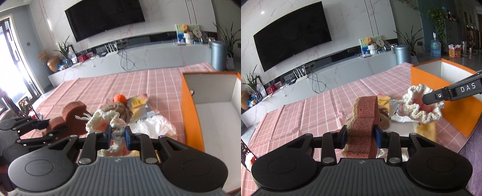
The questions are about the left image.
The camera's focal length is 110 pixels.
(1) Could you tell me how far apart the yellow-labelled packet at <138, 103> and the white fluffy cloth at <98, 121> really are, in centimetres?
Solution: 23.0
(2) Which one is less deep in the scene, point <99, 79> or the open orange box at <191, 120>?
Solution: open orange box at <191, 120>
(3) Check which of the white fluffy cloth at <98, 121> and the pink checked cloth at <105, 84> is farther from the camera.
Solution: pink checked cloth
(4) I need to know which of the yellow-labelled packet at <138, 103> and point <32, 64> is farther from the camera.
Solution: point <32, 64>
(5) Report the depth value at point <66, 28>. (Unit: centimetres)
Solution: 165.4
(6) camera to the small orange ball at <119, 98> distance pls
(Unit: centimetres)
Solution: 39.0
